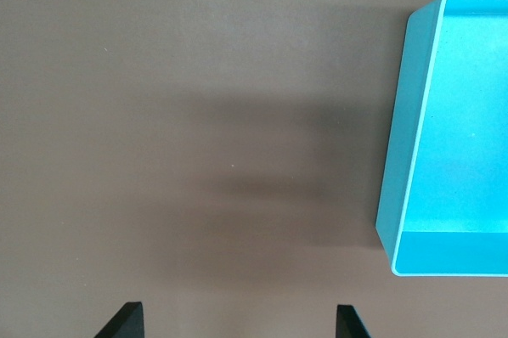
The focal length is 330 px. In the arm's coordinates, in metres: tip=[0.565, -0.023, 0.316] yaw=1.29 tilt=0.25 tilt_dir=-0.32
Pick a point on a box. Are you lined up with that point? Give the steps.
Box: at (407, 158)
Where the gripper would land: (256, 155)
Gap right in the picture ≈ 0.175 m
Gap up in the picture ≈ 0.016 m
Picture right, in the arm's axes = (cos(yaw), sin(yaw)) = (cos(1.29), sin(1.29)) = (0.277, 0.961)
Picture up, in the arm's axes = (-sin(yaw), cos(yaw)) = (-0.961, 0.277)
Move = gap right * picture right + gap up * picture up = 0.175 * (0.277, 0.961) + 0.016 * (-0.961, 0.277) = (0.033, 0.173) m
New position = tip + move = (0.565, -0.023) + (0.033, 0.173) = (0.598, 0.150) m
Distance to move = sqrt(0.033^2 + 0.173^2) = 0.176 m
Lined up (within 0.02 m)? 0.176 >= 0.02, so no
